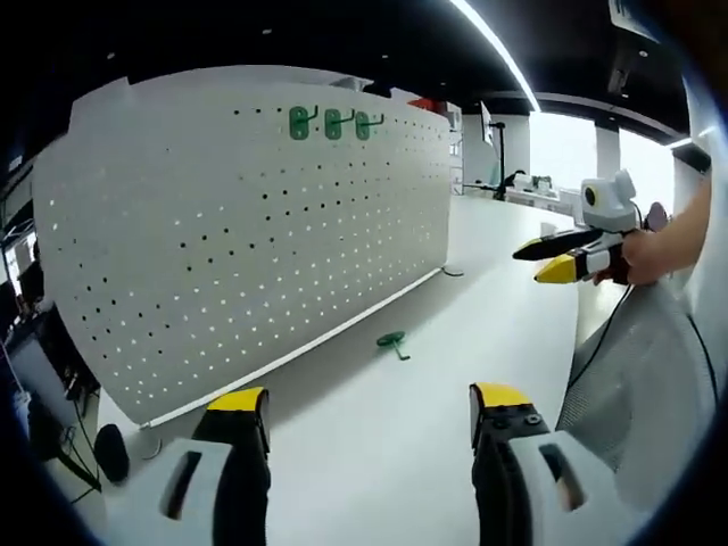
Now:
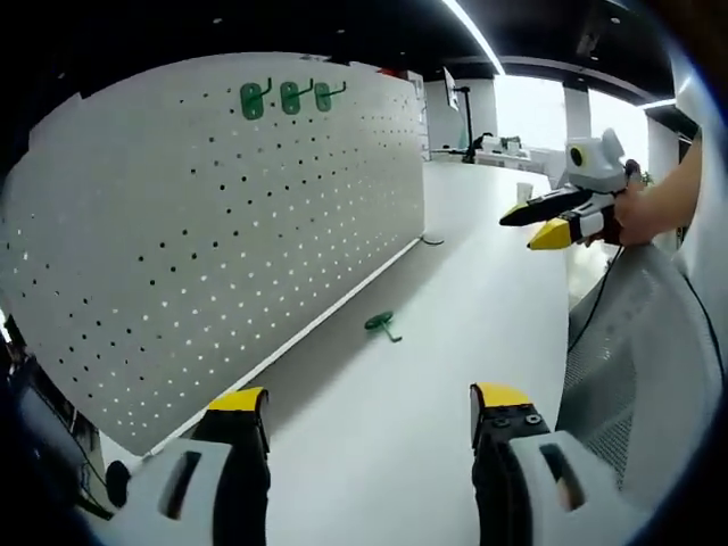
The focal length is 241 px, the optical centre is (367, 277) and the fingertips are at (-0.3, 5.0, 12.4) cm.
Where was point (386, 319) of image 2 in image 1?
[398, 339]
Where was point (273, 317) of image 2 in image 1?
[293, 321]
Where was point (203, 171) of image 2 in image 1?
[249, 179]
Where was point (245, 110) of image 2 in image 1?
[292, 131]
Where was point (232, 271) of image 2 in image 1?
[263, 272]
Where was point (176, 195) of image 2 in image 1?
[219, 197]
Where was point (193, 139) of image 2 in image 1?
[243, 149]
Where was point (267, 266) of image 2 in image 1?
[296, 274]
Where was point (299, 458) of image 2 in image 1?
[300, 457]
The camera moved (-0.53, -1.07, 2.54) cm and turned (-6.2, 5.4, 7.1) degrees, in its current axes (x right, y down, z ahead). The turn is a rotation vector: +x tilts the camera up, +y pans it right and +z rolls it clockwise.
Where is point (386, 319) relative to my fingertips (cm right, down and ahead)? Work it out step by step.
In image 1: (398, 339)
Lens distortion: small
Without the rotation = (398, 339) rotated by (6.2, -5.4, -7.1) degrees = (380, 309)
Parallax in y = 309 − 319 = -10 px
Pixels from centre = 309 − 277 = 32 px
Depth = (focal length × move down − pixels from centre × move ahead) ÷ parallax = (241 × (-1.07) − 32 × 2.54) ÷ (-10) = (-257.87 − 81.28) ÷ (-10) = -339.15 ÷ (-10) = 33.9 cm
Right of the camera = (x − centre x) × depth ÷ focal length = (386 − 367) × 33.9 ÷ 241 = 2.7 cm
Down from the camera = (y − centre y) × depth ÷ focal length = (319 − 277) × 33.9 ÷ 241 = 5.9 cm
From the fingertips = (right, down, depth) − fingertips = (2.7, 5.9, 33.9) − (-0.3, 5.0, 12.4) = (3.0, 0.9, 21.5) cm
If I closed now, would that point be between the fingertips? no
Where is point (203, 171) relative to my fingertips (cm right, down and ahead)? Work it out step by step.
In image 1: (249, 179)
Lens distortion: too large to triangulate
Depth by eye ≈ 17.2 cm
Right of the camera ≈ -15.5 cm
Down from the camera ≈ -10.1 cm
From the fingertips = (right, down, depth) − fingertips = (-15.5, -10.1, 17.2) − (-0.3, 5.0, 12.4) = (-15.2, -15.1, 4.8) cm
If I closed now, would that point be between the fingertips? no
